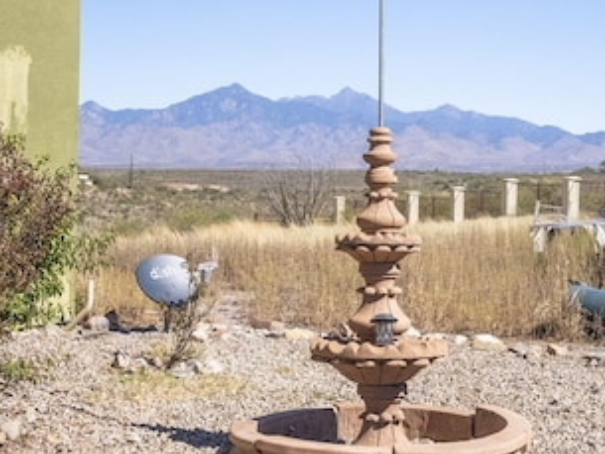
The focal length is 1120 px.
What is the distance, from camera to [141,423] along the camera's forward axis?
7.41m

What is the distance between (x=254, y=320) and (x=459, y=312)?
2.37 m

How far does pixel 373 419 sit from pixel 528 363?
4333 mm

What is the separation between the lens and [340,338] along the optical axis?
20.4 ft

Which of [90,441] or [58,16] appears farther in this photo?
[58,16]

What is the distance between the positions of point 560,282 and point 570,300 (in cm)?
61

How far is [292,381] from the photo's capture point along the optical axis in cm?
909

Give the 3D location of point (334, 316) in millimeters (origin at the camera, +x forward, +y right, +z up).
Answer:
(12743, 364, -1015)

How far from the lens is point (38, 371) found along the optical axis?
28.7ft

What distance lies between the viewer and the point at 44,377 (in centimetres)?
866

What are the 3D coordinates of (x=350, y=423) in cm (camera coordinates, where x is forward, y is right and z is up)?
(681, 29, -119)

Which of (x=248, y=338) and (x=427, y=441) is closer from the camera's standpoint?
(x=427, y=441)

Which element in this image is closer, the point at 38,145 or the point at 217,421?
the point at 217,421

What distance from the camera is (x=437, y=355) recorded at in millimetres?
5842

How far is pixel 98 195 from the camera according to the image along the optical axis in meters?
50.5

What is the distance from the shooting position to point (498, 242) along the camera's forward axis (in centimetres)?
1698

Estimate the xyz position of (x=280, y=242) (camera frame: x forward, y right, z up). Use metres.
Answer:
(18.78, -0.36, -0.26)

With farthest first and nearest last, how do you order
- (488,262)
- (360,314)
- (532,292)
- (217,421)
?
(488,262) > (532,292) > (217,421) > (360,314)

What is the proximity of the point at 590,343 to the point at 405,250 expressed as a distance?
6.55 metres

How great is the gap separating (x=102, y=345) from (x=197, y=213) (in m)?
21.3

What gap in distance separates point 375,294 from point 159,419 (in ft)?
7.51

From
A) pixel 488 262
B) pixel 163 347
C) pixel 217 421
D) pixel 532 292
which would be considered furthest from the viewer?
pixel 488 262

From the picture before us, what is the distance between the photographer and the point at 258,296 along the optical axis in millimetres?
13979
